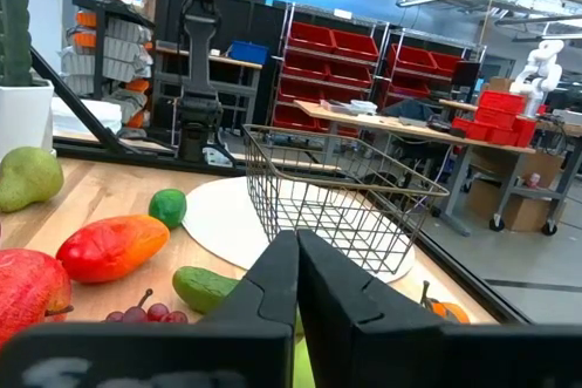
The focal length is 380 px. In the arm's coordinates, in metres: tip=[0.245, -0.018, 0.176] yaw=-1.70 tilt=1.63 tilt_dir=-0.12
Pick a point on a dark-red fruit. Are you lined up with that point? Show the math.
Dark-red fruit: at (157, 311)
Spot straight below the gripper: below the image
Gap right in the image: about -0.066 m
Gap up in the image: about 0.159 m
Image right, in the arm's axes = (cos(yaw), sin(yaw)) = (cos(-1.70), sin(-1.70)) = (-0.129, -0.992)
Image up, in the arm's axes = (-sin(yaw), cos(yaw)) = (0.992, -0.129)
Move = gap right * image right + gap up * image up = -0.066 * (-0.129, -0.992) + 0.159 * (0.992, -0.129) = (0.166, 0.045) m
Target = tip + move = (0.245, -0.018) + (0.166, 0.045) = (0.411, 0.027) m
Length of the move = sqrt(0.166^2 + 0.045^2) = 0.172 m
Lined up (within 0.02 m)? 0.172 >= 0.02, so no
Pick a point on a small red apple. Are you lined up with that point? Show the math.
Small red apple: at (6, 293)
Spot straight below the gripper: below the image
Gap right in the image: about -0.158 m
Gap up in the image: about 0.115 m
Image right, in the arm's axes = (cos(yaw), sin(yaw)) = (cos(-1.70), sin(-1.70)) = (-0.129, -0.992)
Image up, in the arm's axes = (-sin(yaw), cos(yaw)) = (0.992, -0.129)
Move = gap right * image right + gap up * image up = -0.158 * (-0.129, -0.992) + 0.115 * (0.992, -0.129) = (0.134, 0.142) m
Target = tip + move = (0.245, -0.018) + (0.134, 0.142) = (0.379, 0.124) m
Length of the move = sqrt(0.134^2 + 0.142^2) = 0.195 m
Lined up (within 0.02 m)? 0.195 >= 0.02, so no
